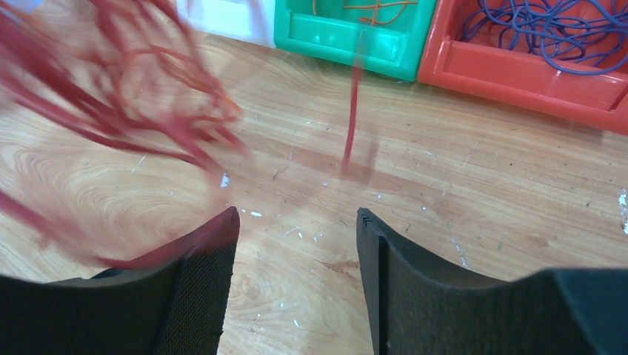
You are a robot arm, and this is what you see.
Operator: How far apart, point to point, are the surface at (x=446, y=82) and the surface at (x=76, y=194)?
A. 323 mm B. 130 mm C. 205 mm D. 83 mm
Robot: A.
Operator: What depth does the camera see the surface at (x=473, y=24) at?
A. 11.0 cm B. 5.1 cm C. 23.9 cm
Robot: C.
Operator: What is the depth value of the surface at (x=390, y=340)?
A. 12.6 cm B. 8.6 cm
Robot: B.
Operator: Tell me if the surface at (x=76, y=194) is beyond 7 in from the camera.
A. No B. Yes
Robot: B.
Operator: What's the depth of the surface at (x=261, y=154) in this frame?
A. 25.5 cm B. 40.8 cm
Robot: A.
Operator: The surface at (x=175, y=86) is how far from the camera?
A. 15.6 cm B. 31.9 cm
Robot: B.
